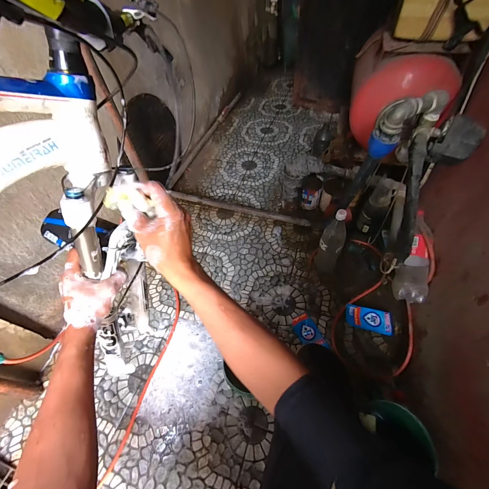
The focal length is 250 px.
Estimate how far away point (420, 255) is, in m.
0.756
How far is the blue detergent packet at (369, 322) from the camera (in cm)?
90.1
